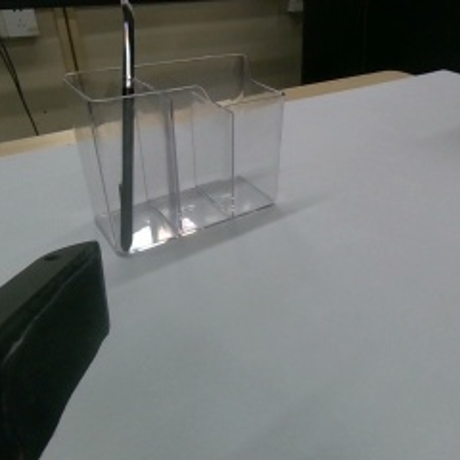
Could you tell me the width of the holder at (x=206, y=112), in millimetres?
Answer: I'd put it at 131 mm.
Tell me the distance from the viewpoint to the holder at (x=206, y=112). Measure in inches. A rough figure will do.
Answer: It's about 10 in away.
